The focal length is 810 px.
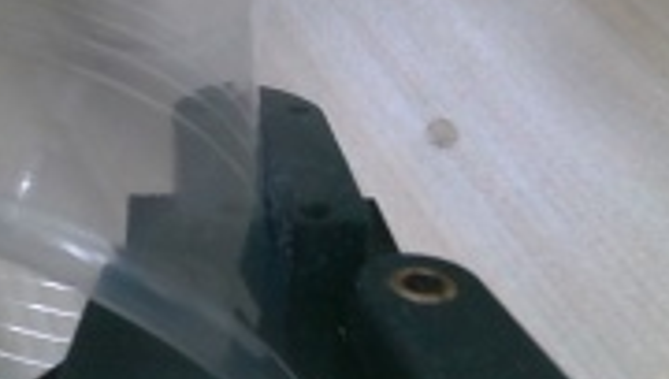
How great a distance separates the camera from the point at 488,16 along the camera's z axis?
6.93 inches

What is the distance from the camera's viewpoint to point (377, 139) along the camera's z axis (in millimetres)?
173

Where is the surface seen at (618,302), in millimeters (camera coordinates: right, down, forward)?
(48, 19, 157)

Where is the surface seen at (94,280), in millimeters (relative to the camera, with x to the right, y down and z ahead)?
(-20, 8, 67)

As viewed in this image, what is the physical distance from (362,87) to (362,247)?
3.96 inches

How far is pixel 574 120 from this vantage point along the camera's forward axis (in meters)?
0.17

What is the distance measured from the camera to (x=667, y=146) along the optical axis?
0.16 meters

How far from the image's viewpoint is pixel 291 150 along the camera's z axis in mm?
92

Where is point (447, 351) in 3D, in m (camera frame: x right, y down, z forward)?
(0.008, 0.012, 0.065)

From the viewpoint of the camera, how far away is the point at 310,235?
0.08 metres

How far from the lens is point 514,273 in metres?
0.16

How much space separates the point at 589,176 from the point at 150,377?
12.1 cm

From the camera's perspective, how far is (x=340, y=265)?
3.12 inches

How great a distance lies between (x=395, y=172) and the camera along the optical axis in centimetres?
17.0
